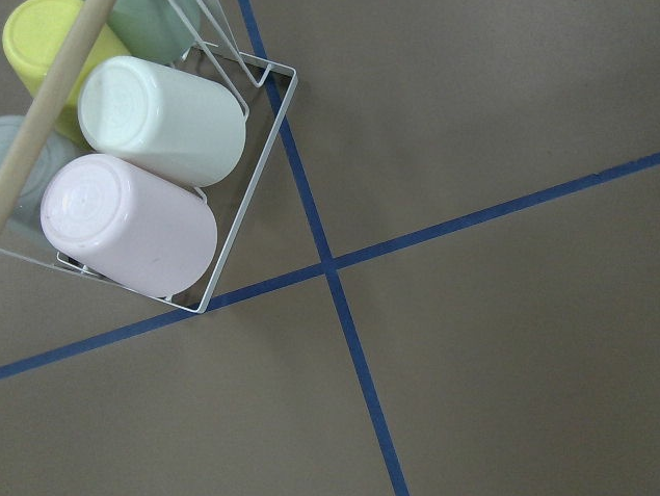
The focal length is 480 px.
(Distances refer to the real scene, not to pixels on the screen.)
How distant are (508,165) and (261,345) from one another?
0.253 meters

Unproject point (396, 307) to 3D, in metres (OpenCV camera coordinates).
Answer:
(0.054, 0.048, 0.390)

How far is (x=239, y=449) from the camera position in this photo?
376 mm

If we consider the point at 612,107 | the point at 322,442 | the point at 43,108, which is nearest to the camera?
the point at 43,108

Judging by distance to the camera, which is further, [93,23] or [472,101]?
[472,101]

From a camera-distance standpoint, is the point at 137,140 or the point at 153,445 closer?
the point at 137,140

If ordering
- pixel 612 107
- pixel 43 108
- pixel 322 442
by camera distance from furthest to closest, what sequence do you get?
pixel 612 107
pixel 322 442
pixel 43 108

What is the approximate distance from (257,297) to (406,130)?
7.55 inches

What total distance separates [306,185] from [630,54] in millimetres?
303

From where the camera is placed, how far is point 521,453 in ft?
1.186

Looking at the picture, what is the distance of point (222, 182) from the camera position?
0.420 m

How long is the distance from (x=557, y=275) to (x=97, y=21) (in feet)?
1.192

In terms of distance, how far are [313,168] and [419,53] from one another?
142mm

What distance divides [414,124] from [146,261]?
0.842ft

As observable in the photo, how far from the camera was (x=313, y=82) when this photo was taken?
43.3 centimetres

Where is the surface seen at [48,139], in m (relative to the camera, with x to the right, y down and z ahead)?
(-0.157, -0.060, 0.270)

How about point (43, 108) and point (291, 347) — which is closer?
point (43, 108)

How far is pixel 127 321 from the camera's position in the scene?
1.322ft

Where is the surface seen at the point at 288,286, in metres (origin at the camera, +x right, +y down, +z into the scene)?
(-0.034, 0.032, 0.399)

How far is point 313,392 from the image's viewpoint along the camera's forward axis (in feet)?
1.250

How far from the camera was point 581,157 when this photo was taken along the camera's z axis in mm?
402

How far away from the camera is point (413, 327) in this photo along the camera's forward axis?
38.5cm

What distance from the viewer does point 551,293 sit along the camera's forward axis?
1.256 feet
